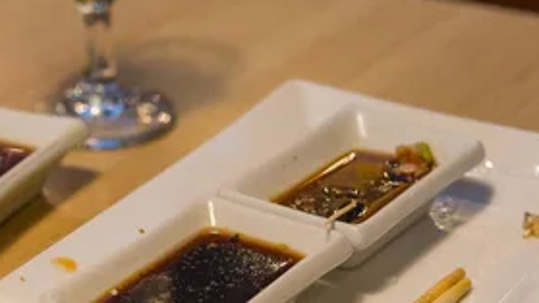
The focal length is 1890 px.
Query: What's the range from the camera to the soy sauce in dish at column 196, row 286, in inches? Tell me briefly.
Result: About 28.6 inches.
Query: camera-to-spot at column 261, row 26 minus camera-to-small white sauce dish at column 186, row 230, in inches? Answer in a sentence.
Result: It's 11.5 inches farther away.
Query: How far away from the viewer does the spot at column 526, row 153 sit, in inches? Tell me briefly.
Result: Depth: 33.3 inches.
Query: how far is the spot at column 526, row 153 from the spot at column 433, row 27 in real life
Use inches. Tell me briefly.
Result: About 8.4 inches.
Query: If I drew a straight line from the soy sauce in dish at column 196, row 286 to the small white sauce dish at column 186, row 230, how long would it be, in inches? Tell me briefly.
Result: Estimated: 1.6 inches.
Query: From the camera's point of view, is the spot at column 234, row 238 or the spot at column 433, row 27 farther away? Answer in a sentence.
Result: The farther one is the spot at column 433, row 27.
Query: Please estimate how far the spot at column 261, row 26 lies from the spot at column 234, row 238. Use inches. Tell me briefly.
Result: Straight line: 12.5 inches.
